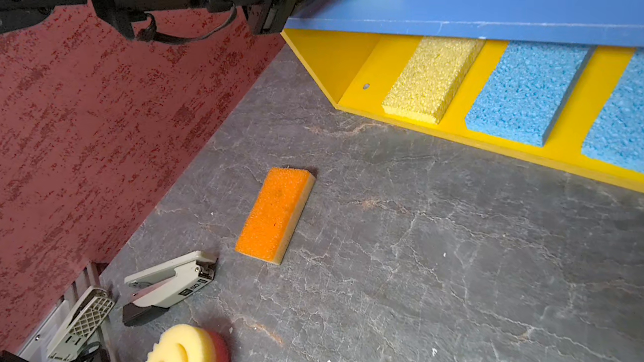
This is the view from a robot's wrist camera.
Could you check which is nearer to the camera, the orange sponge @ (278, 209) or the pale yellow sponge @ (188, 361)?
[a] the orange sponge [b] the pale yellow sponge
b
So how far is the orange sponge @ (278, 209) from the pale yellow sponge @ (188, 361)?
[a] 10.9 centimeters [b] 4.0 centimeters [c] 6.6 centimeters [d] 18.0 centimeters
d
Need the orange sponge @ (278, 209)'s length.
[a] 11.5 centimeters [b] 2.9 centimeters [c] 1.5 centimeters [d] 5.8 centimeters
a
